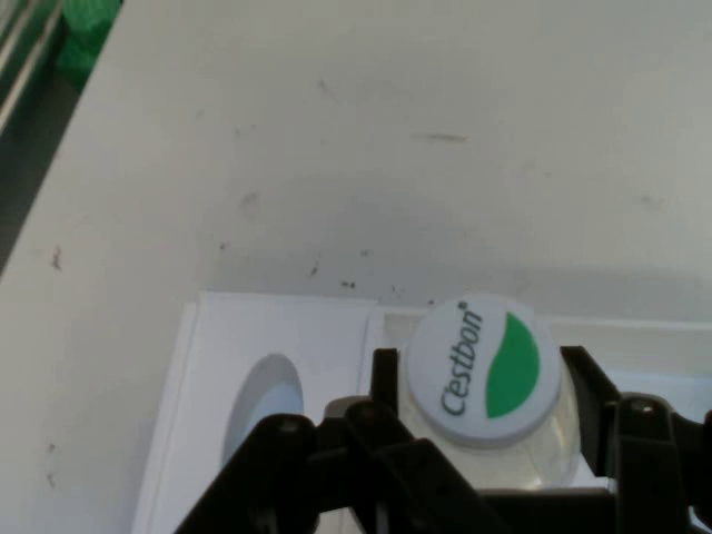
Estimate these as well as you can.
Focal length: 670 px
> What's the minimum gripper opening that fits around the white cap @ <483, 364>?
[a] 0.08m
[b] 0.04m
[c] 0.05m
b
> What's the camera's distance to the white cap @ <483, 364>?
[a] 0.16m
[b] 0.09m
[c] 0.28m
a
